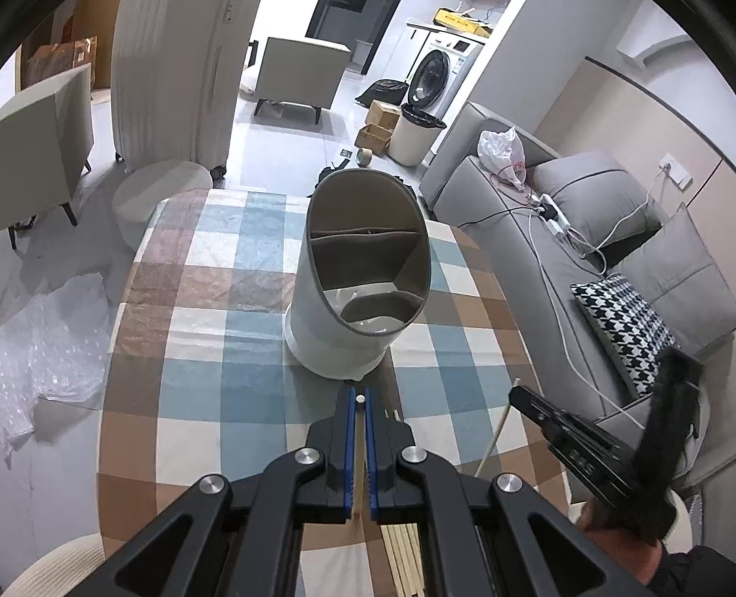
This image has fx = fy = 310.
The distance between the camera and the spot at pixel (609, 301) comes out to 55.5 cm.
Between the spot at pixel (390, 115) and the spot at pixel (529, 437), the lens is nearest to the spot at pixel (529, 437).
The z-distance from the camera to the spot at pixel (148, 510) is 16.5 cm.
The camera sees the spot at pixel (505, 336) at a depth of 46.2 cm.
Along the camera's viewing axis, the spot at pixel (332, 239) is 22.7 cm out.
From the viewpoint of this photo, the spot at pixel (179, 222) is 36.3 cm away.
